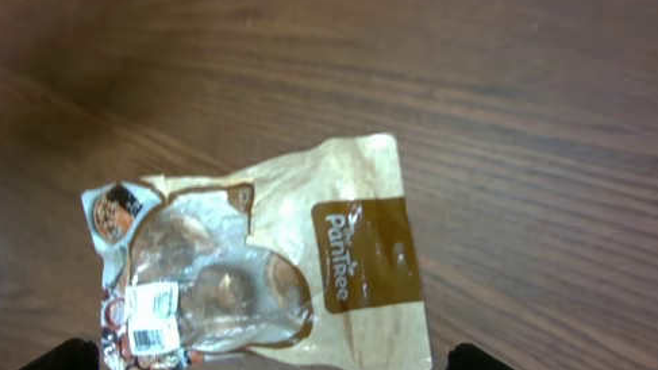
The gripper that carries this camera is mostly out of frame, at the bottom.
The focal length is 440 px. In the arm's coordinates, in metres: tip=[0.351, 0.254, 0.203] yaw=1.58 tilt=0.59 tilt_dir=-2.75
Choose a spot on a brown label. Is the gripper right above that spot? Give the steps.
Brown label: pixel (369, 268)
Going straight down, the gripper lands at: (349, 291)
Gap right in the picture ≈ 0.013 m
Gap up in the picture ≈ 0.015 m
Picture right, in the arm's axes = (cos(yaw), sin(yaw)) = (cos(1.58), sin(1.58)) = (-0.009, 1.000)
Picture up, in the arm's axes = (-sin(yaw), cos(yaw)) = (-1.000, -0.009)
Move = gap right · picture right + gap up · picture up = 0.013 · (-0.009, 1.000) + 0.015 · (-1.000, -0.009) = (-0.015, 0.013) m
Target = tip + move = (0.351, 0.254) + (-0.015, 0.013) = (0.336, 0.267) m
Length of the move = √((-0.015)² + 0.013²) = 0.01985 m
Lined up (within 0.02 m)? 0.01985 < 0.02, so yes
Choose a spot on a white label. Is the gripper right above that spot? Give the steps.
White label: pixel (153, 297)
Going straight down, the gripper lands at: (349, 291)
Gap right in the picture ≈ -0.132 m
Gap up in the picture ≈ -0.007 m
Picture right, in the arm's axes = (cos(yaw), sin(yaw)) = (cos(1.58), sin(1.58)) = (-0.009, 1.000)
Picture up, in the arm's axes = (-sin(yaw), cos(yaw)) = (-1.000, -0.009)
Move = gap right · picture right + gap up · picture up = -0.132 · (-0.009, 1.000) + (-0.007) · (-1.000, -0.009) = (0.008, -0.132) m
Target = tip + move = (0.351, 0.254) + (0.008, -0.132) = (0.359, 0.122) m
Length of the move = √(0.008² + (-0.132)²) = 0.132 m
Lined up (within 0.02 m)? 0.132 ≥ 0.02, so no
